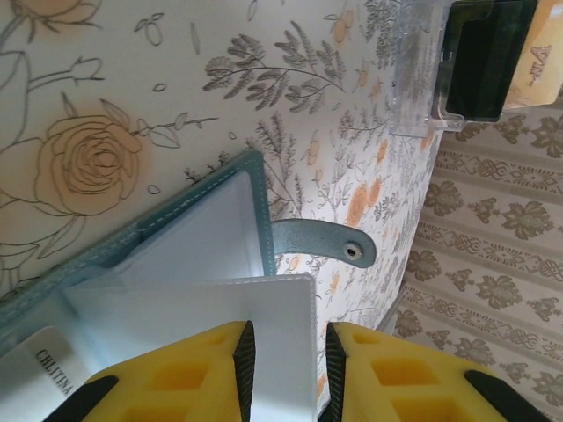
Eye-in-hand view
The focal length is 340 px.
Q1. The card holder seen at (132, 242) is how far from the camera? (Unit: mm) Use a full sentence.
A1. The estimated depth of the card holder seen at (132, 242) from the camera is 100 mm.

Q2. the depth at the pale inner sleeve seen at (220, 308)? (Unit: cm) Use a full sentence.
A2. The camera sees the pale inner sleeve seen at (220, 308) at a depth of 9 cm.

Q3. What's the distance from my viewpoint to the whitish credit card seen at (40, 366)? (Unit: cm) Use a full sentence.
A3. The depth of the whitish credit card seen at (40, 366) is 8 cm.

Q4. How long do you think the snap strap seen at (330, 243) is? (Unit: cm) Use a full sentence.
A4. Taking its longest dimension, the snap strap seen at (330, 243) measures about 5 cm.

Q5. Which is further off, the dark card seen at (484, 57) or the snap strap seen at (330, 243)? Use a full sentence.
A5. Comparing how far the dark card seen at (484, 57) and the snap strap seen at (330, 243) are from the camera, the farther is the dark card.

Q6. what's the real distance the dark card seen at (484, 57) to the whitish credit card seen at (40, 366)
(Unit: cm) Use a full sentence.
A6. The estimated distance from the whitish credit card seen at (40, 366) to the dark card seen at (484, 57) is 31 cm.

